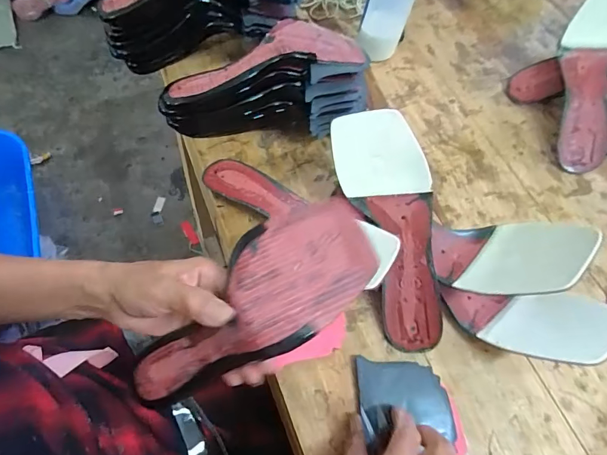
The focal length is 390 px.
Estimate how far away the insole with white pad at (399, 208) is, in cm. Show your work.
Edges: (364, 111), (436, 346)
Actual span: about 24.7 cm
Span in the image = sqrt((436 - 364)^2 + (346 - 111)^2) = 246 px
Distance = focal length * actual span / span in the image = 390 * 24.7 / 246 = 39.2 cm
